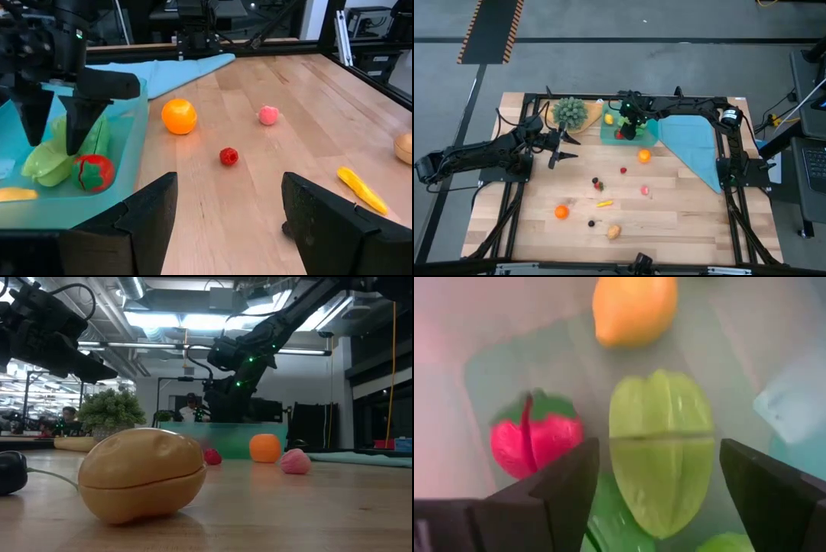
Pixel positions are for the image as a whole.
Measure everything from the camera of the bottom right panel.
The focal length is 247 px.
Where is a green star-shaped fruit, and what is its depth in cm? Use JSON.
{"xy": [661, 449], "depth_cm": 10.4}
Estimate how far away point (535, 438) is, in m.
0.106
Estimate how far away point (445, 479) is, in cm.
14.6
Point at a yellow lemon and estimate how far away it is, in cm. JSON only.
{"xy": [634, 308], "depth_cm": 12.0}
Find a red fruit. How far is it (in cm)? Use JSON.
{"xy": [534, 442], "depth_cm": 10.6}
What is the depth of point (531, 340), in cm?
15.7
